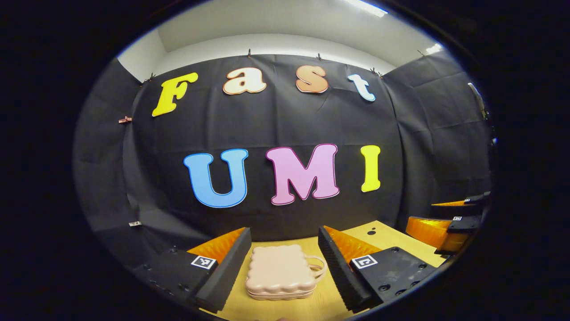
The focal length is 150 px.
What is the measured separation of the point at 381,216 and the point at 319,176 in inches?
24.81

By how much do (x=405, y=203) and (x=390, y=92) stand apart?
1.066m

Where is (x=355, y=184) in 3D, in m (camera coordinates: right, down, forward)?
(0.379, 0.132, 0.738)

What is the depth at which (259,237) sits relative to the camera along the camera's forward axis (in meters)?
0.727

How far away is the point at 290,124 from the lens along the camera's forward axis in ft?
2.215

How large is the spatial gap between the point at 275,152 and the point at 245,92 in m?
0.395

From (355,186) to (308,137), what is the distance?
405 millimetres

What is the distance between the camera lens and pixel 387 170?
786 millimetres

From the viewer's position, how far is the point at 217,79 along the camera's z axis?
59.7 cm

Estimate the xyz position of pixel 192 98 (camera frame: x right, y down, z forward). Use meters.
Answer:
(-0.505, -0.393, 0.561)

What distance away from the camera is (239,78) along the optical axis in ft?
2.092

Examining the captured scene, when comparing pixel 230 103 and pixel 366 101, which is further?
pixel 366 101

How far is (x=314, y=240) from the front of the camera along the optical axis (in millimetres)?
745

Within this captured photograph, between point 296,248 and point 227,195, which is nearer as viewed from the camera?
point 296,248

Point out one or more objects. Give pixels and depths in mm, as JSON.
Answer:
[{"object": "wooden table", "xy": [387, 238], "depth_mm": 555}, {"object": "closed pink suitcase", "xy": [279, 272], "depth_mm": 343}]

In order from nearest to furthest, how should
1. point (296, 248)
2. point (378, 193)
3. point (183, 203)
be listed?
point (296, 248) < point (183, 203) < point (378, 193)

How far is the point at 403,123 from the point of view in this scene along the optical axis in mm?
800

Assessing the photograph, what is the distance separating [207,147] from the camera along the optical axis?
0.598 meters
